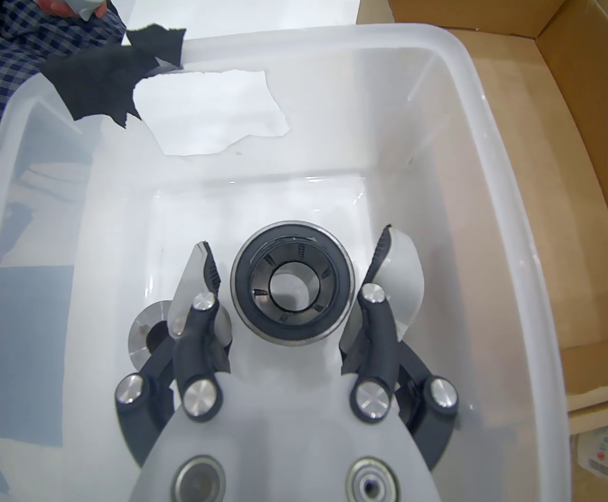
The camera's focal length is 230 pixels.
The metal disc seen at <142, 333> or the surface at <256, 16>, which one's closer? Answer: the metal disc seen at <142, 333>
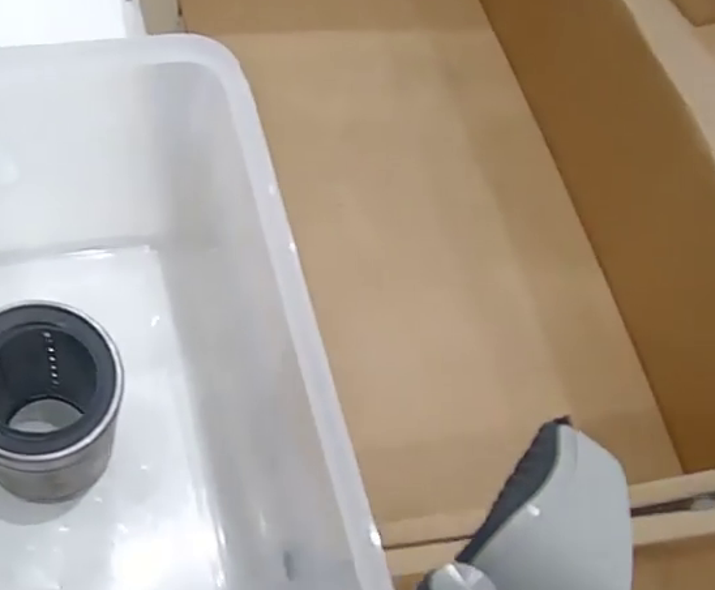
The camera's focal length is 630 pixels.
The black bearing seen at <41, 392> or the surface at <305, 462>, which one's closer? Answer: the surface at <305, 462>
